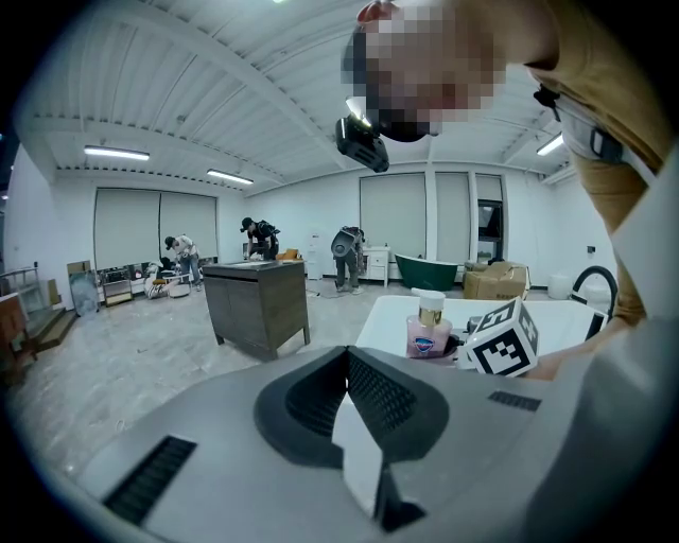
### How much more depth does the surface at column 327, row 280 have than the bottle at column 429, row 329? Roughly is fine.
Roughly 3.5 m.

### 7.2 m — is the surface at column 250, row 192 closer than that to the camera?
yes

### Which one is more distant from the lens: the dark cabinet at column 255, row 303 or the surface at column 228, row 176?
The surface at column 228, row 176 is more distant.

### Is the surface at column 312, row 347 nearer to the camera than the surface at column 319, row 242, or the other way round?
The surface at column 312, row 347 is closer.

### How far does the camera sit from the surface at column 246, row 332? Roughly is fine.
About 1.0 m.

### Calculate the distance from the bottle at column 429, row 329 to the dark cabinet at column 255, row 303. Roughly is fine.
Somewhere around 1.0 m.

